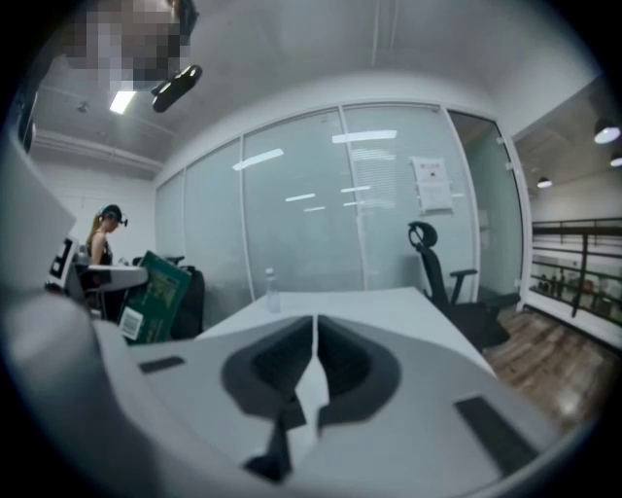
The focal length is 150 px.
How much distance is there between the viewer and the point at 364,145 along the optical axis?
108.0 centimetres

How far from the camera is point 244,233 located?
53.68 inches

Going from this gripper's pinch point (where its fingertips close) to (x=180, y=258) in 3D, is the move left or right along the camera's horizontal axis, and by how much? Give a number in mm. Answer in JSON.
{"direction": "left", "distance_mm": 730}

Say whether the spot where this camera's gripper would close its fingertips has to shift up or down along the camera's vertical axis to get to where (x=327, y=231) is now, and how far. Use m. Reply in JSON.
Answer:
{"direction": "up", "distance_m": 0.173}

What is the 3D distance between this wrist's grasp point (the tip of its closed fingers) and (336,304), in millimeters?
696

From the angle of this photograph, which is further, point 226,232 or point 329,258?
point 226,232

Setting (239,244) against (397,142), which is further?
(239,244)

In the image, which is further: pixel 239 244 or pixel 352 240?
pixel 239 244

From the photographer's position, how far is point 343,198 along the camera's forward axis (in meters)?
1.145

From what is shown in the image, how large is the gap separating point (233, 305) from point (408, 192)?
207.3 centimetres

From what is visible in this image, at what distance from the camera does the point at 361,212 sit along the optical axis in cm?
112.2

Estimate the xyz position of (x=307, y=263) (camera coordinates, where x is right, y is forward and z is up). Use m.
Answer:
(-0.062, 1.238, -0.150)

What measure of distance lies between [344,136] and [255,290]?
1688 mm

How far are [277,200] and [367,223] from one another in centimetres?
81.2

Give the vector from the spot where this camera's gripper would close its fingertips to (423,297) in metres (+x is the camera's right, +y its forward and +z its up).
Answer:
(0.572, 0.529, -0.216)

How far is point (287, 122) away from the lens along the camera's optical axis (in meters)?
1.222

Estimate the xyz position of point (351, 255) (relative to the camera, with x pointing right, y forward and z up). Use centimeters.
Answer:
(29.4, 115.3, -7.8)

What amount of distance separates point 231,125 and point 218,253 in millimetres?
1619

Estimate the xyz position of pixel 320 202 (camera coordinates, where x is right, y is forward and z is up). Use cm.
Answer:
(4.5, 118.9, 35.8)

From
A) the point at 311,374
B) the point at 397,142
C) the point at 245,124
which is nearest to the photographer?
the point at 311,374

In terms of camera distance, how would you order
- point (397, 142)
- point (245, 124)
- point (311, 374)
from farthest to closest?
point (245, 124) → point (397, 142) → point (311, 374)

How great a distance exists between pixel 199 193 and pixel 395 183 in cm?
217.7

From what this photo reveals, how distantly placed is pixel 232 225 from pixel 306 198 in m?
0.834

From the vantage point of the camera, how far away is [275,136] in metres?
1.256

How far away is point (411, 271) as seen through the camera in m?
1.055

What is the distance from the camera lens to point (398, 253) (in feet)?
3.520

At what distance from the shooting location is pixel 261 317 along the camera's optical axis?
2.184ft
